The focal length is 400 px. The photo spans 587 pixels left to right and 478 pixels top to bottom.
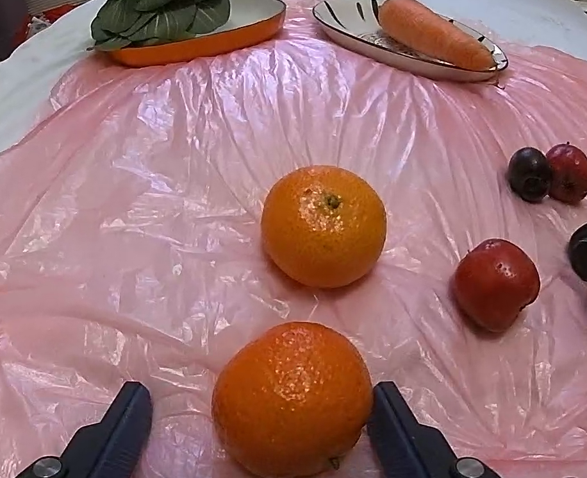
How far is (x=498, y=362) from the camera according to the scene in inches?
4.87

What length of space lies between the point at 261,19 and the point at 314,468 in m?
0.35

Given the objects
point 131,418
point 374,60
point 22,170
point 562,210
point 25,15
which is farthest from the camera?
point 25,15

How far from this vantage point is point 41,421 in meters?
0.09

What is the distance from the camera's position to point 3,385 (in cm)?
9.5

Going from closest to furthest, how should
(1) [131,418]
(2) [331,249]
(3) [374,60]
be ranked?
(1) [131,418]
(2) [331,249]
(3) [374,60]

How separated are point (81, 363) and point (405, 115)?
0.684ft

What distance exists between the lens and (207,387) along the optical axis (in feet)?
0.34

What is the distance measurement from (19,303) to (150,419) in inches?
2.67

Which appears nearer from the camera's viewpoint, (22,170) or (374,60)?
(22,170)

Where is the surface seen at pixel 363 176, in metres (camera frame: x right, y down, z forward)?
(0.032, -0.029, 0.177)

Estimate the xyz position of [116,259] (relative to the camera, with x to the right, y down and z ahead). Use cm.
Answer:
(-6.3, 0.6, 13.2)

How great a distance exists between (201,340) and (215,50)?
0.774 feet

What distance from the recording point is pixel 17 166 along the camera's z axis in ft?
0.51

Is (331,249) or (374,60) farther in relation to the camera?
(374,60)

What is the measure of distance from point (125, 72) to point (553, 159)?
0.29 metres

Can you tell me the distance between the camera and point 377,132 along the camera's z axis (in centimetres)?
20.2

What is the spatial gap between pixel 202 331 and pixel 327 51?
0.24 meters

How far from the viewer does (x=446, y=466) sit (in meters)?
0.07

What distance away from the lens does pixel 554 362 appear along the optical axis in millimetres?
123

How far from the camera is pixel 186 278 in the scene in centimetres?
13.0

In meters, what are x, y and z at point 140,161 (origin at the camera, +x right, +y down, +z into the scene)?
(-0.067, -0.036, 0.165)
